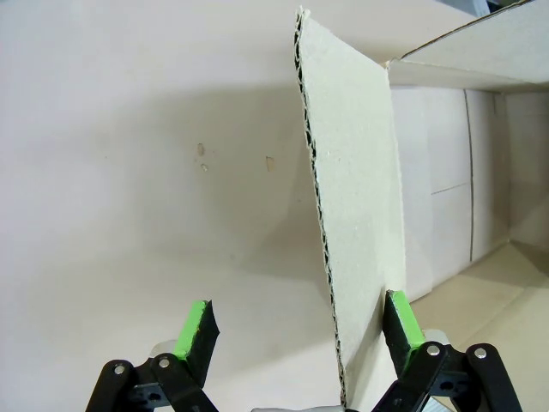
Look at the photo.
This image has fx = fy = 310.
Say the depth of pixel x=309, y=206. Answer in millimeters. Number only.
275
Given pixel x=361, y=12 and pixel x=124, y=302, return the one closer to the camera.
pixel x=124, y=302
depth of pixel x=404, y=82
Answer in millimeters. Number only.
273
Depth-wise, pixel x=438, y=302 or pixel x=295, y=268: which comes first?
pixel x=295, y=268
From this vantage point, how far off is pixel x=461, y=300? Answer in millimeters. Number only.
313
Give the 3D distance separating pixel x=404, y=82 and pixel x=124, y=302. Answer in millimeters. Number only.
326
